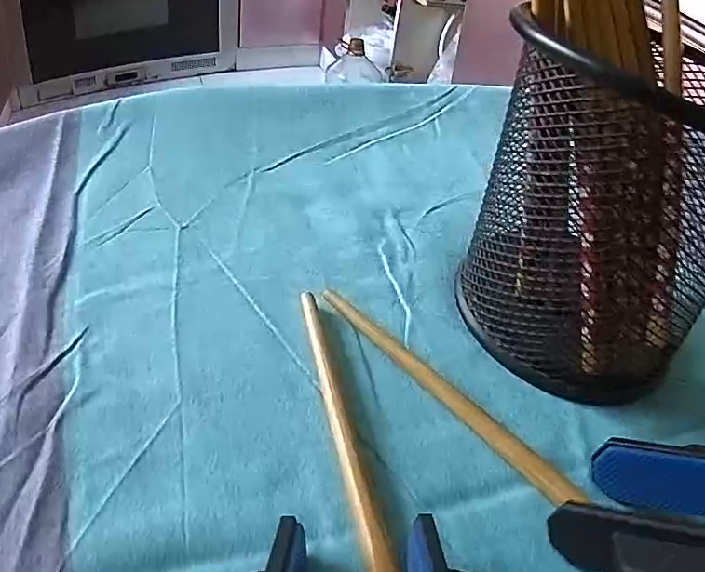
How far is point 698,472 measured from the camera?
112mm

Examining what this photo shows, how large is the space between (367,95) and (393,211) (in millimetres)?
99

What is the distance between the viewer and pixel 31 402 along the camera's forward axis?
0.137 m

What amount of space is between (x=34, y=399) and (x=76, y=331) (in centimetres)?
2.7

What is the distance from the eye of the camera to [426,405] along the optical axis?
152mm

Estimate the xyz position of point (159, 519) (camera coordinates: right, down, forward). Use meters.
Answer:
(-0.045, 0.052, 0.118)

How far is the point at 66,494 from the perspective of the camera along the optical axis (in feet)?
0.391

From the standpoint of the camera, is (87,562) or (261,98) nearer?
(87,562)

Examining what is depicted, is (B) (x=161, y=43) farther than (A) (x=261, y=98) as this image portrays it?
Yes

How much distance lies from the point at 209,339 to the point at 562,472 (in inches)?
4.14

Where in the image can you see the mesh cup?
[621,254]

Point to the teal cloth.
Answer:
(182, 384)

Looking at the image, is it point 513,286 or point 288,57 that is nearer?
point 513,286

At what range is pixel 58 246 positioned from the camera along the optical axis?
7.29 inches

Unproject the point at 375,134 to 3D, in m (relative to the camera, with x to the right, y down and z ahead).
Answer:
(0.011, -0.072, 0.263)

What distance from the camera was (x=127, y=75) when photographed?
2.078 metres

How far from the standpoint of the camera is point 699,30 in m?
0.634

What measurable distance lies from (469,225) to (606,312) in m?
0.085

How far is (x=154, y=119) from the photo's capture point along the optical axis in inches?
9.68
